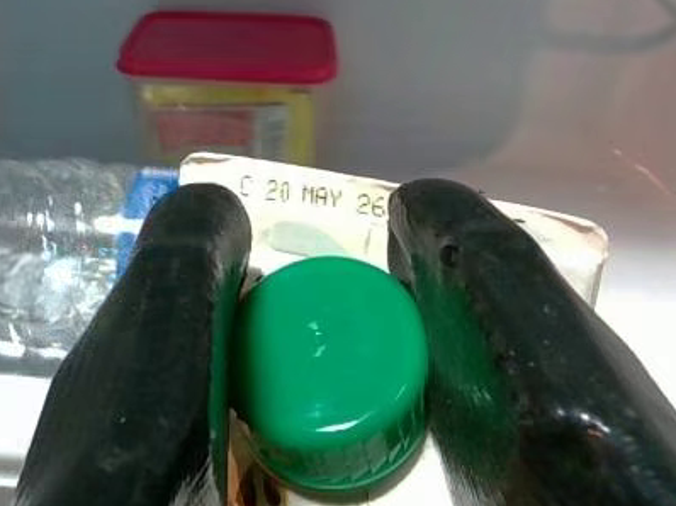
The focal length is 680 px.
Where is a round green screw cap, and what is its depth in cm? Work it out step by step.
Pixel: (326, 343)
Edges: (326, 491), (333, 257)
Size in the image = √((333 − 326)² + (491 − 257)²) = 234 px
True size ≈ 2.9 cm
Depth = focal length × true size / size in the image = 680 × 2.9 / 234 = 8.4 cm
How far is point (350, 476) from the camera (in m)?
0.080
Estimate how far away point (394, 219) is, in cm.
10.1
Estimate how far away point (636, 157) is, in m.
0.321
